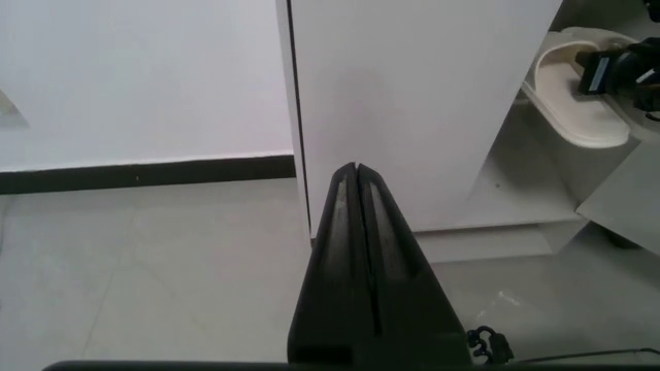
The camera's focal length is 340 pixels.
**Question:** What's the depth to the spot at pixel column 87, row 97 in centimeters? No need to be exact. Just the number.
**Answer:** 54

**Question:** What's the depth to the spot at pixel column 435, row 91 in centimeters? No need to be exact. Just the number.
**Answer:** 30

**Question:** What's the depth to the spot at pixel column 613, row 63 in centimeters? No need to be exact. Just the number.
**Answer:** 29

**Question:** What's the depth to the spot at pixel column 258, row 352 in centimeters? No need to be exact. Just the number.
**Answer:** 51

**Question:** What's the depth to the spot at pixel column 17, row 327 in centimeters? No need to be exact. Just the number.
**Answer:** 53

